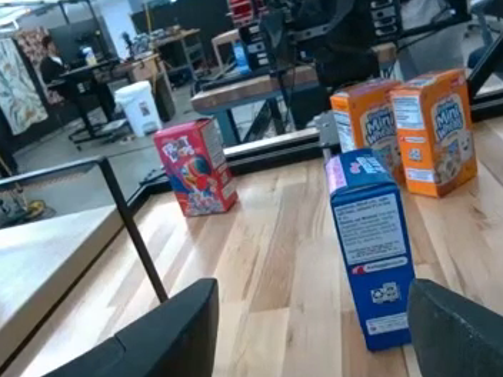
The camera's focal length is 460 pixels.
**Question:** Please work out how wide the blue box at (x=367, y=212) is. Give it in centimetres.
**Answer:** Approximately 4.0 centimetres.

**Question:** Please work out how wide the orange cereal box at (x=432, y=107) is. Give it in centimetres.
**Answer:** Approximately 8.1 centimetres.

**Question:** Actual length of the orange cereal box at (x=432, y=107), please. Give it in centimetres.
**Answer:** Approximately 12.7 centimetres.

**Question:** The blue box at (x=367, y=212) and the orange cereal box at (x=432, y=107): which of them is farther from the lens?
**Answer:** The orange cereal box.

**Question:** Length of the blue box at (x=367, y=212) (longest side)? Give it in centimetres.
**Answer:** Approximately 13.9 centimetres.

